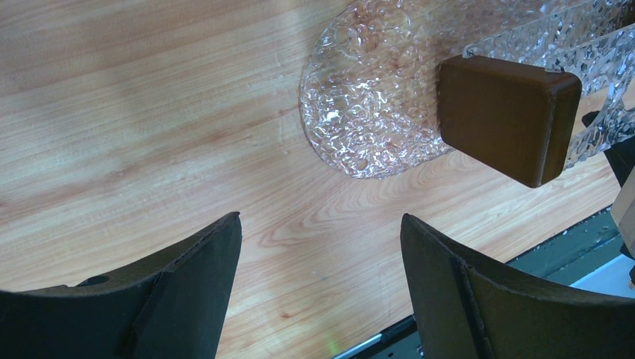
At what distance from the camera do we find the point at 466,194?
11.18 inches

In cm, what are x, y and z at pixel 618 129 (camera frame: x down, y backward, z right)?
(-3.2, -19.5, 17.9)

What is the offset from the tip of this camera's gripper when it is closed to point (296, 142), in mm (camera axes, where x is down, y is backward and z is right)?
(-42, -50, -15)

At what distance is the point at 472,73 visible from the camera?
0.186 metres

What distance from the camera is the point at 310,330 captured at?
0.285 meters

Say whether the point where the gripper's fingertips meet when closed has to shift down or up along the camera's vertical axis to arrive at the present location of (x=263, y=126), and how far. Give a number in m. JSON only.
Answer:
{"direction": "up", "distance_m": 0.050}

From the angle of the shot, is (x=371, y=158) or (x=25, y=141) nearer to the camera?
(x=25, y=141)

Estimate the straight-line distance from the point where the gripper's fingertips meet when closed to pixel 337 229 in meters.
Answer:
0.098

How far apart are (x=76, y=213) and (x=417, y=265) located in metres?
0.173

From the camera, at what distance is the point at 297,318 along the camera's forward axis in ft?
0.893

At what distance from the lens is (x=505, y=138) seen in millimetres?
180

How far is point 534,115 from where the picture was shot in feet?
0.518

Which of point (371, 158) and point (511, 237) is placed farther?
point (511, 237)

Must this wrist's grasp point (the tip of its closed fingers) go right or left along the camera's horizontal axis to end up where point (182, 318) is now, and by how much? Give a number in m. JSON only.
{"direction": "left", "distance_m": 0.036}

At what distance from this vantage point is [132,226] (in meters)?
0.184

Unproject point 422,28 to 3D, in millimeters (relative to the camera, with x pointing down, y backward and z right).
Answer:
(-94, -196, 61)

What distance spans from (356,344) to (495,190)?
202 millimetres

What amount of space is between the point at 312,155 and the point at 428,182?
106mm

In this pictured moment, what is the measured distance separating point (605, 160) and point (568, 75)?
0.282m

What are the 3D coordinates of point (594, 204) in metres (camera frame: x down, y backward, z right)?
(0.026, -0.385, 0.326)

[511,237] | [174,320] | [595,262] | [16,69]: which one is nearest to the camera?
[174,320]

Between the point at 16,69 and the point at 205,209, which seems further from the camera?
the point at 205,209

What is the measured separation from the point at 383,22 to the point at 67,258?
0.728ft

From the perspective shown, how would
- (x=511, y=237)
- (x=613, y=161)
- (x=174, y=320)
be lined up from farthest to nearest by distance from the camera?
(x=511, y=237)
(x=613, y=161)
(x=174, y=320)

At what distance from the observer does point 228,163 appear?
189 millimetres

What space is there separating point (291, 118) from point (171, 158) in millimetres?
70

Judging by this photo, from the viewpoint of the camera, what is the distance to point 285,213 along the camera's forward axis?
220mm
